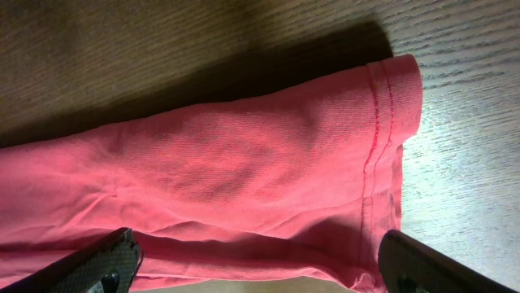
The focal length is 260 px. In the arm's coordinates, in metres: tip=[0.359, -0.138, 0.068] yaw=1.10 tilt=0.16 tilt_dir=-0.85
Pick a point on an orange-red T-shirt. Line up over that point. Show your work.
Orange-red T-shirt: pixel (243, 179)
Where the gripper would land: (263, 165)
Offset right in the picture ≈ -0.011 m
Offset up in the picture ≈ -0.010 m
Picture right, in the arm's axes = (cos(yaw), sin(yaw)) = (cos(1.10), sin(1.10)) = (0.454, 0.891)
Picture up, in the arm's axes = (-sin(yaw), cos(yaw)) = (-0.891, 0.454)
Move = offset right · picture right + offset up · picture up = -0.011 · (0.454, 0.891) + (-0.010) · (-0.891, 0.454) = (0.004, -0.014) m
Target = tip + move = (0.359, -0.138) + (0.004, -0.014) = (0.363, -0.152) m
Length of the move = √(0.004² + (-0.014)²) = 0.015 m
Lined up already (within 0.02 m)? 0.015 < 0.02, so yes
